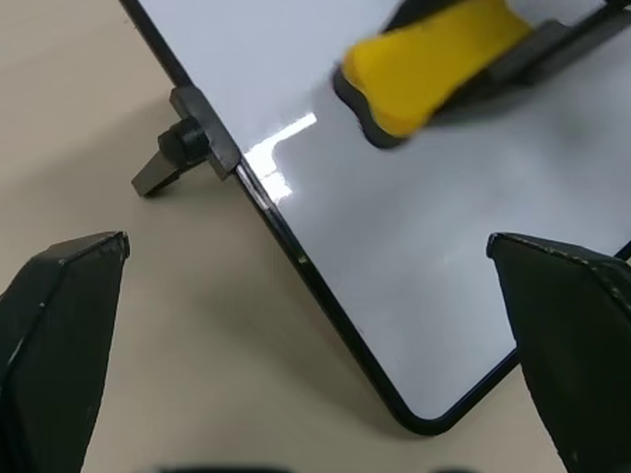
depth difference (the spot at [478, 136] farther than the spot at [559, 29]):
3.2 centimetres
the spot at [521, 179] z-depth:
21.2 centimetres
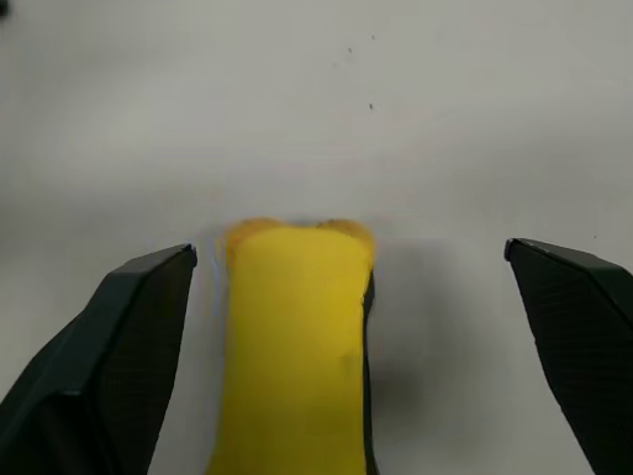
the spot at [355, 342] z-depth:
11.2 centimetres
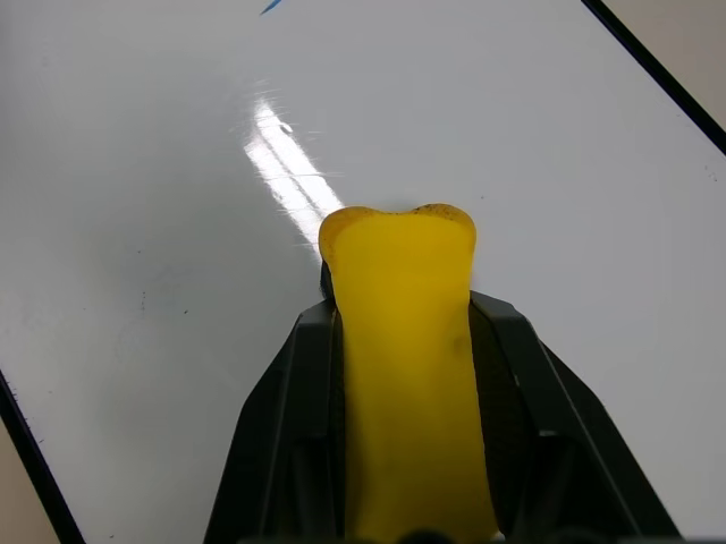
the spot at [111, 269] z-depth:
11.9 centimetres
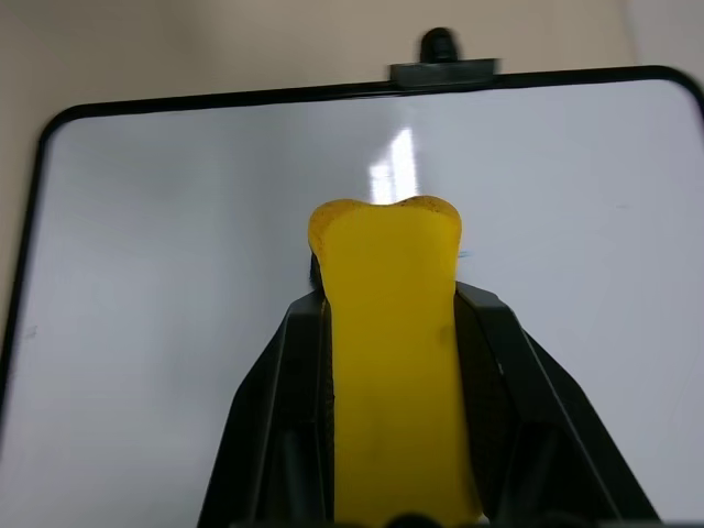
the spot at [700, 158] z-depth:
11.9 centimetres
